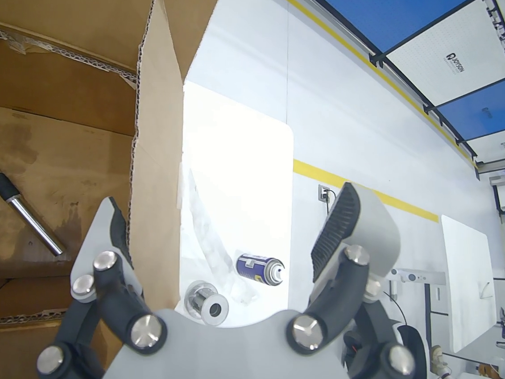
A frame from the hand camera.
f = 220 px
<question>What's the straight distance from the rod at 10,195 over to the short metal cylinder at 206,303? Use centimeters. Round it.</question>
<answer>30 cm</answer>
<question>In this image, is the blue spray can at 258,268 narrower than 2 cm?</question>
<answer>no</answer>
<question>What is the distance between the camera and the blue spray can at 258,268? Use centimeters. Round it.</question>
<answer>35 cm</answer>
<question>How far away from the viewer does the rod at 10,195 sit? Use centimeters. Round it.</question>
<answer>26 cm</answer>
